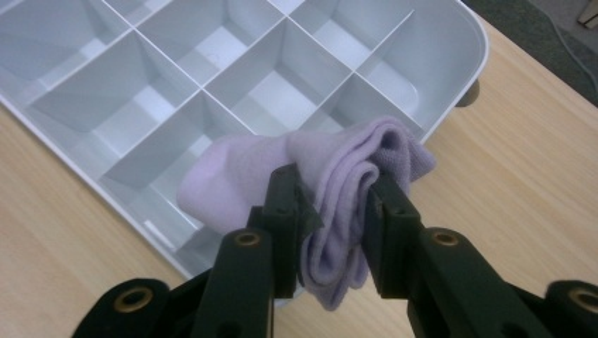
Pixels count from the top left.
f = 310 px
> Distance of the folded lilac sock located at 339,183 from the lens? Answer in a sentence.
The folded lilac sock located at 339,183 appears at a camera distance of 0.087 m.
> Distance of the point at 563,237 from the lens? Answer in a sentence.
The point at 563,237 appears at a camera distance of 0.253 m.
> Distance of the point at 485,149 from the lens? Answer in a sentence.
The point at 485,149 appears at a camera distance of 0.265 m.
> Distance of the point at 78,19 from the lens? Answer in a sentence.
The point at 78,19 appears at a camera distance of 0.228 m.
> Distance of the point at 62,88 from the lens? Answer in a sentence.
The point at 62,88 appears at a camera distance of 0.185 m.
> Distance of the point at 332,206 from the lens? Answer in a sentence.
The point at 332,206 appears at a camera distance of 0.087 m.
